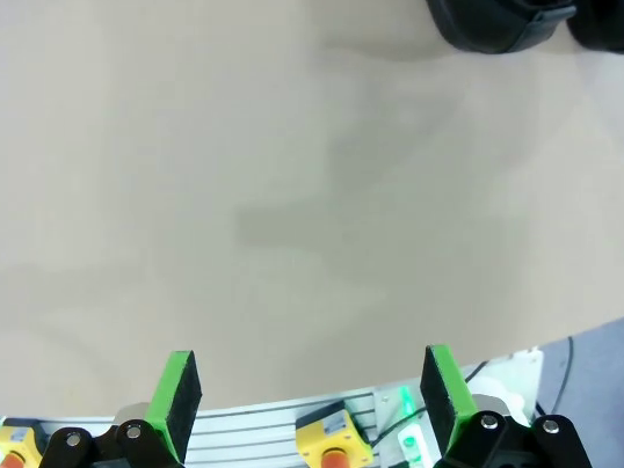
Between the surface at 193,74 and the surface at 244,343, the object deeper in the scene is the surface at 244,343.
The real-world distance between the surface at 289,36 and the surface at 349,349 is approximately 0.24 meters.
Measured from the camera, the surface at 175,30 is 0.25 meters away.
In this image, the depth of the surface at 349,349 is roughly 0.33 meters.
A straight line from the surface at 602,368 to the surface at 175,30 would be 2.04 meters long.
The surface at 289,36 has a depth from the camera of 0.26 meters.
